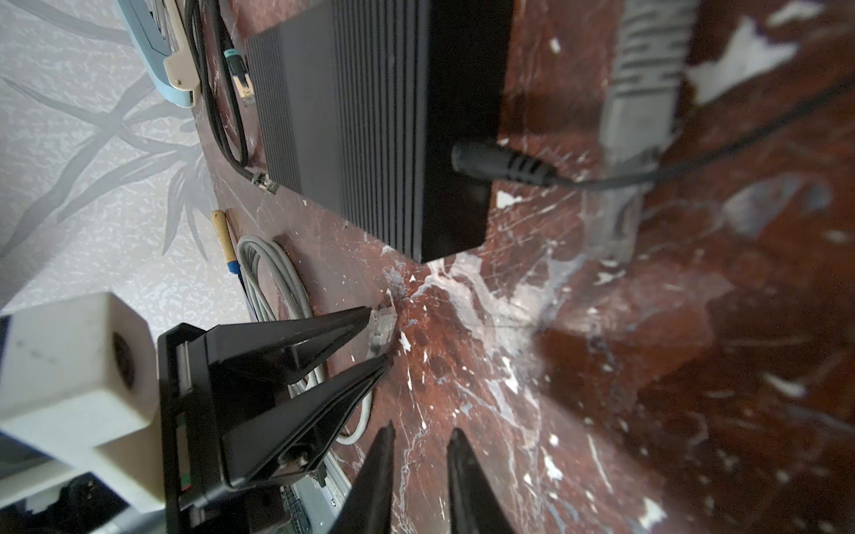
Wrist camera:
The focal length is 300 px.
Question: Treating the image as a 2D array with row 0 at the bottom, is the black barrel connector seen at (500,166) in a higher-numbered row than the plug seen at (382,328)?
Answer: Yes.

Question: Scanning the photo from top to bottom, which of the black barrel connector seen at (500,166) or the plug seen at (382,328) would you reach first?
Answer: The black barrel connector.

Question: Would `dist(the plug seen at (382,328)) < dist(the black barrel connector seen at (500,166))` evaluate to true, with dist measured from the camera?
Answer: No.

